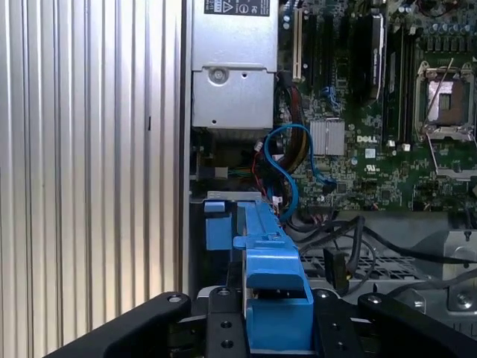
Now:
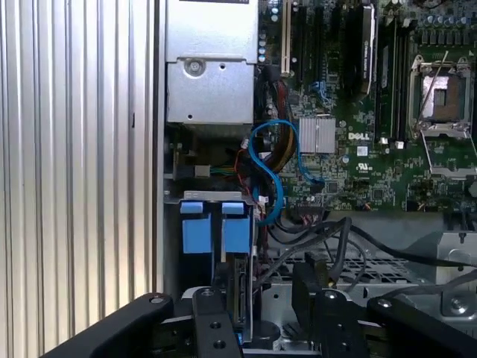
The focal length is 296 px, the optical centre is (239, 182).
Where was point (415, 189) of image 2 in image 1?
[421, 189]
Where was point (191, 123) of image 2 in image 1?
[214, 127]
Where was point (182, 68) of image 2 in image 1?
[207, 77]
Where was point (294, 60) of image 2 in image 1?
[305, 66]
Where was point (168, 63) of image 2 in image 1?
[194, 72]
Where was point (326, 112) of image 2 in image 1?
[336, 116]
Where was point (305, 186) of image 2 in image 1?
[316, 187]
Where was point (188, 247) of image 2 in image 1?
[211, 244]
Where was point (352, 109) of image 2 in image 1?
[361, 113]
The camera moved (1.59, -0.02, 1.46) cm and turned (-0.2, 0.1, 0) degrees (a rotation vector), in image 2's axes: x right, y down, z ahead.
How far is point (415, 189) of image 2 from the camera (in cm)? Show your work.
In image 1: (421, 189)
Lens distortion: small
Without the rotation = (421, 189) rotated by (0.2, -0.1, 0) degrees = (420, 188)
Parallax in x = 420 - 415 = 5 px, too small to triangulate
Estimated depth ~ 36.4 cm
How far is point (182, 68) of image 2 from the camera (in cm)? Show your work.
In image 1: (207, 77)
Lens distortion: small
Without the rotation = (207, 77) rotated by (0.2, -0.1, 0) degrees = (206, 76)
Parallax in x = 206 - 182 = 24 px
Pixels from centre = 206 - 239 = -33 px
Depth = (focal length * move right - pixels from centre * move ahead) / parallax = (296 * 1.59 - (-33) * 1.46) / 24 = (470.64 - (-48.18)) / 24 = 518.82 / 24 = 21.6 cm
